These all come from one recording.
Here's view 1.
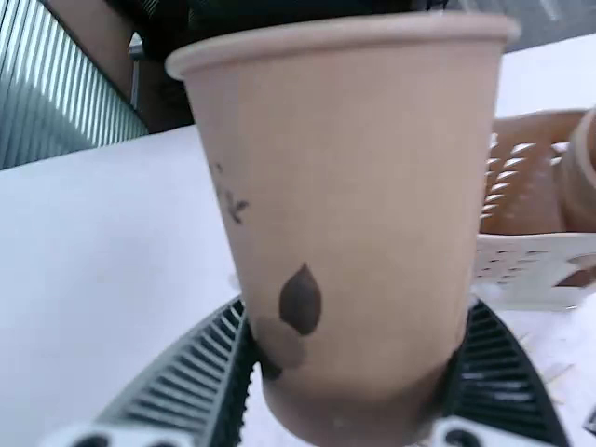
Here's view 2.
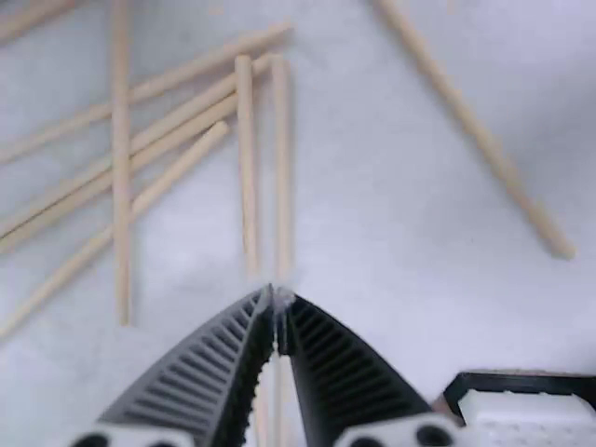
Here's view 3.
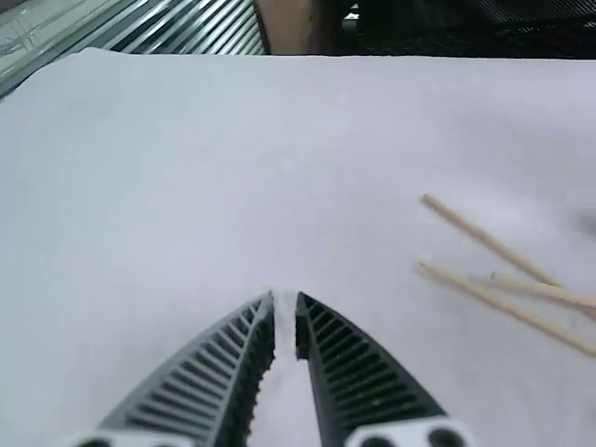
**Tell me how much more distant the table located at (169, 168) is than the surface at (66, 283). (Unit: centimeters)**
roughly 7.3 cm

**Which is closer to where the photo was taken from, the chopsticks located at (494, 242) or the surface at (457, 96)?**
the chopsticks located at (494, 242)

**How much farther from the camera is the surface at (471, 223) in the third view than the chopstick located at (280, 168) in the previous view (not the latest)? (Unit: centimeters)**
9.7 cm

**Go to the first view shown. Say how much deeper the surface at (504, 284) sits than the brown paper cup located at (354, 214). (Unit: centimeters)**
roughly 23.1 cm

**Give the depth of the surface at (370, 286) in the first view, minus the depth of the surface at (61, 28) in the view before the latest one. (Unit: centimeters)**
-7.3 cm

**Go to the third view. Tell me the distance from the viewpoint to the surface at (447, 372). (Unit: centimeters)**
roughly 20.0 cm

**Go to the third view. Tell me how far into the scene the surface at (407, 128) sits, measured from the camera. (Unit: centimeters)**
roughly 33.7 cm

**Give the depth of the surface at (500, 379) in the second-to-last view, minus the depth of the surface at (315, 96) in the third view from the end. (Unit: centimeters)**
12.2 cm

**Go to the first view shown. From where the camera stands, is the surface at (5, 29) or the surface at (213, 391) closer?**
the surface at (213, 391)

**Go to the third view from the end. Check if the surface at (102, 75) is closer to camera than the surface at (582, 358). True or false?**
false

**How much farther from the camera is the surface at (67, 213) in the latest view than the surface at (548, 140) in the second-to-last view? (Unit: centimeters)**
16.0 cm

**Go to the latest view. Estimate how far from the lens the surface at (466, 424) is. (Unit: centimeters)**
roughly 18.4 cm

